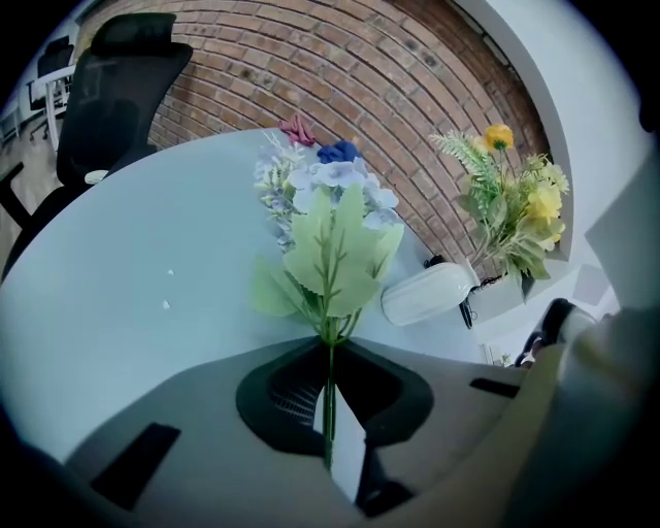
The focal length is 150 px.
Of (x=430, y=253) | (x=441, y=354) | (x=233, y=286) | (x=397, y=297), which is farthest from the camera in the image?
(x=430, y=253)

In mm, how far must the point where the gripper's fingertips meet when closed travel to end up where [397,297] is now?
119

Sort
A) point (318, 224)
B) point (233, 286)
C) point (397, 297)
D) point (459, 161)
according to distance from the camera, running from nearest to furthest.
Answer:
point (318, 224), point (233, 286), point (397, 297), point (459, 161)

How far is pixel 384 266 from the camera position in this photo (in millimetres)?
105

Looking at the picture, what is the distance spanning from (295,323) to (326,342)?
1.74 inches

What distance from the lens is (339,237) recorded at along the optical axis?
94 mm

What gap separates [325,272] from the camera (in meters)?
0.10

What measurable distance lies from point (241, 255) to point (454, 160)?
0.64 metres

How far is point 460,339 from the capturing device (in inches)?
15.22

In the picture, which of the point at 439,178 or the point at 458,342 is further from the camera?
the point at 439,178

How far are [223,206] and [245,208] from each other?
0.03 m

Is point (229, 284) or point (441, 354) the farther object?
point (441, 354)

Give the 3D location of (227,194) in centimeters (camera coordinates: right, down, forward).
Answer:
(-11.4, -7.6, 15.1)

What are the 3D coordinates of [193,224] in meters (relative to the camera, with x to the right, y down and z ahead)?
(-0.123, -0.033, 0.114)

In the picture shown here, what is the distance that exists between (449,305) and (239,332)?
22.1 cm

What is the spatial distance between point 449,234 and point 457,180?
0.23 m

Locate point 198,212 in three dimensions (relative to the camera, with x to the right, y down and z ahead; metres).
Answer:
(-0.125, -0.046, 0.121)

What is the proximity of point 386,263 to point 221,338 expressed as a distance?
13.0 centimetres

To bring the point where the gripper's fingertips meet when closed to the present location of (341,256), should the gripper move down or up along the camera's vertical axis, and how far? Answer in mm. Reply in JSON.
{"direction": "up", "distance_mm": 56}

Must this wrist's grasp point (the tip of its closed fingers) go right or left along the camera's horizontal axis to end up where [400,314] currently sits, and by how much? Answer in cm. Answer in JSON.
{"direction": "right", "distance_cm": 8.9}

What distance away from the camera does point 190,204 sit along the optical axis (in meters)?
0.12

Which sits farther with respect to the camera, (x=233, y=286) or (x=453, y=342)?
(x=453, y=342)

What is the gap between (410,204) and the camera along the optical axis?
0.52 meters

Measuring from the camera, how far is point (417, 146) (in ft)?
1.27

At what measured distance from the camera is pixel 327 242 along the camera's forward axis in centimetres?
9.4

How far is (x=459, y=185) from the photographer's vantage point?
0.42 metres

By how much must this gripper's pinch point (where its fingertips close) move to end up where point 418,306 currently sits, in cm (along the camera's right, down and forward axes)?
(10.5, 0.4, 6.5)
